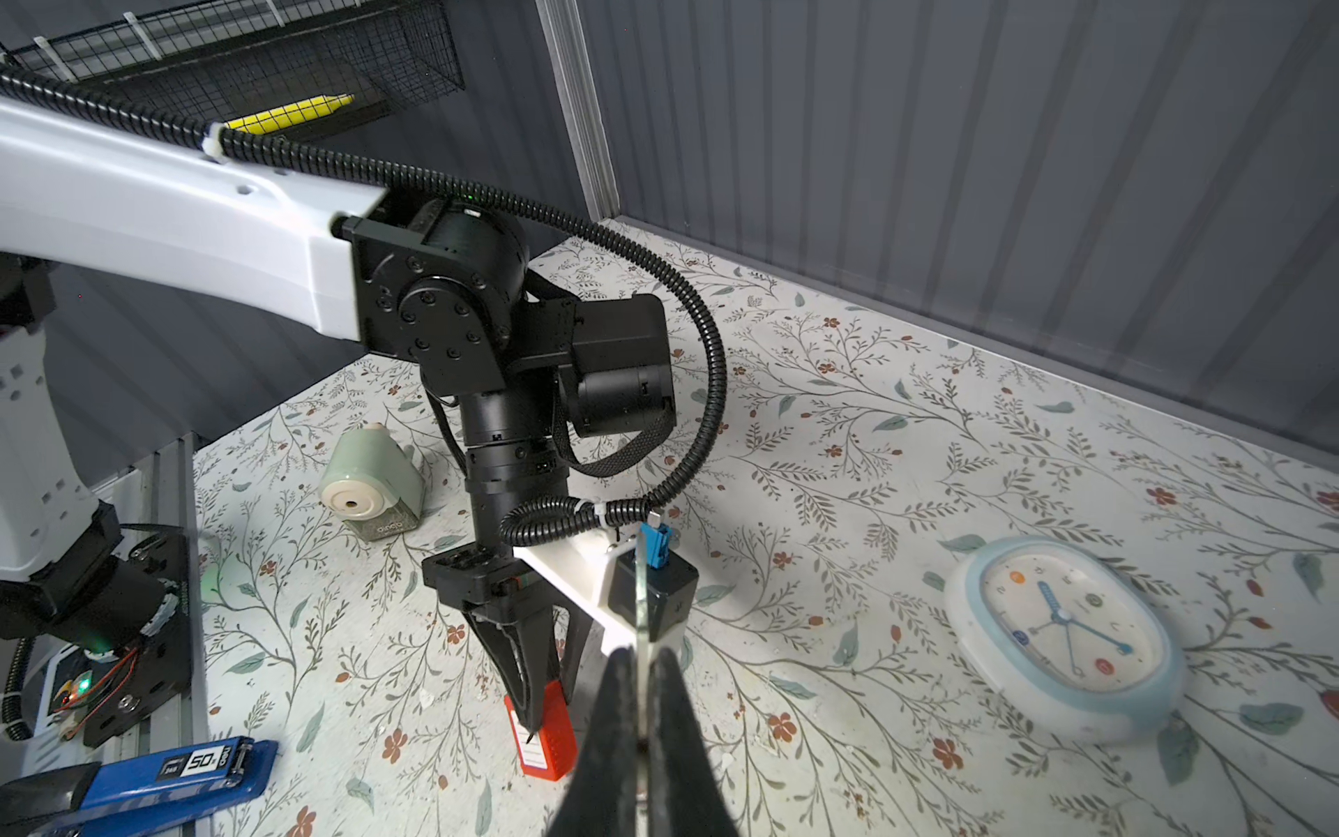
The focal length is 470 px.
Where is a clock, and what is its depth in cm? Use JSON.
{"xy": [1067, 643], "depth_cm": 26.8}
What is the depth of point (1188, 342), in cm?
38.6
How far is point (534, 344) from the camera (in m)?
0.239
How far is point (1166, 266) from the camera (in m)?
0.372
